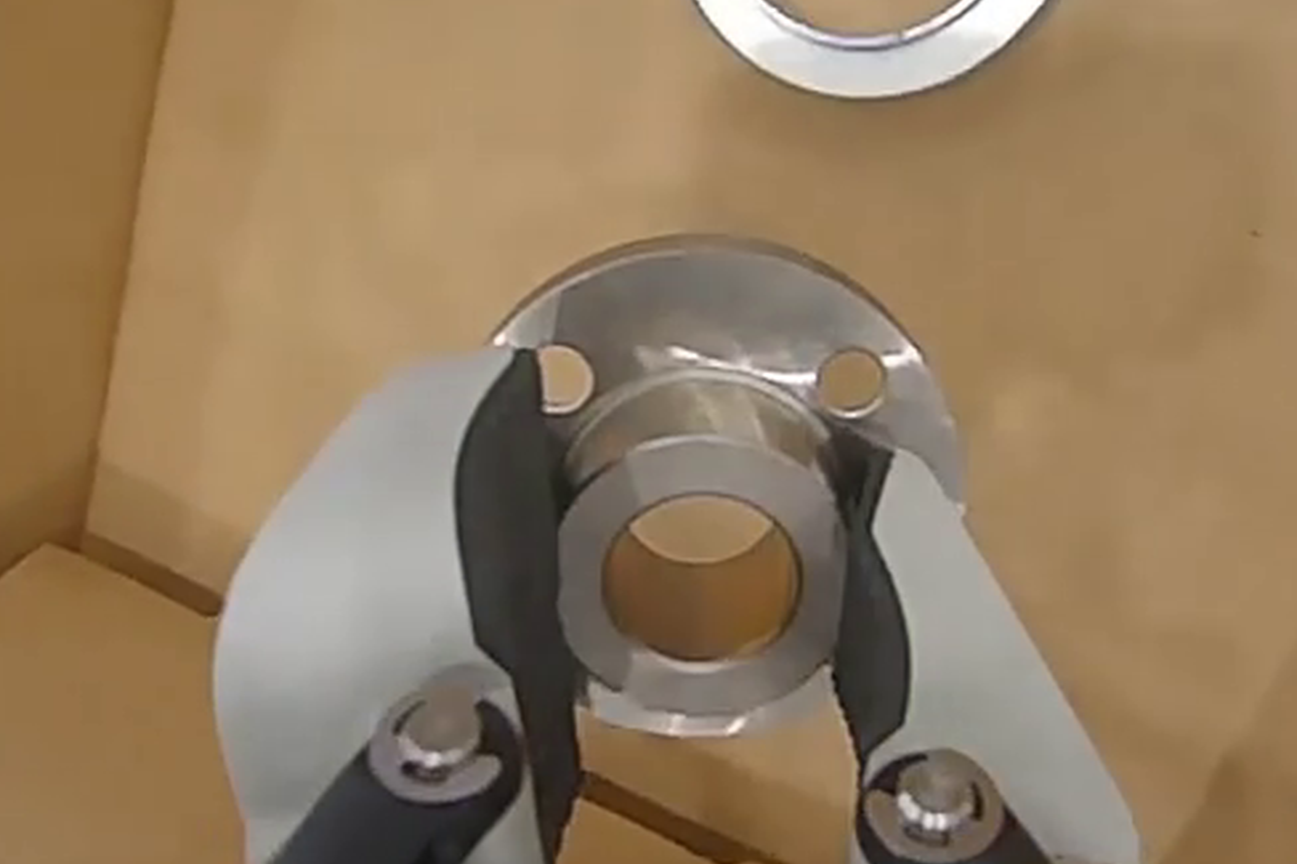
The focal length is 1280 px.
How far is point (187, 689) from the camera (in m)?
0.199
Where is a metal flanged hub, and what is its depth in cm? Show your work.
Position in the image: (710, 381)
Edge pixels: (695, 239), (801, 709)
Span in pixels = √((801 - 695)² + (709 - 239)²) = 482 px
Actual span ≈ 4.8 cm
Distance = focal length · actual span / span in pixels = 1280 · 4.8 / 482 = 12.7 cm
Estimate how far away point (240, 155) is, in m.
0.192
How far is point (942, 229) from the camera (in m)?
0.162
